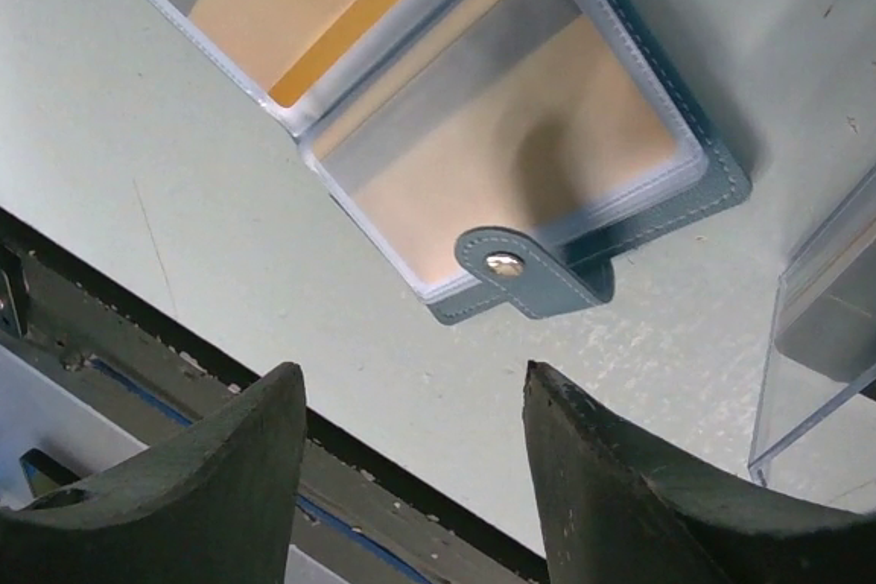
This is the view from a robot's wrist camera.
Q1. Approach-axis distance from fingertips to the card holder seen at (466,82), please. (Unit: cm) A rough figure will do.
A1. 5 centimeters

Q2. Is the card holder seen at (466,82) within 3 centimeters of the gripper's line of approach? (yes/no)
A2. No

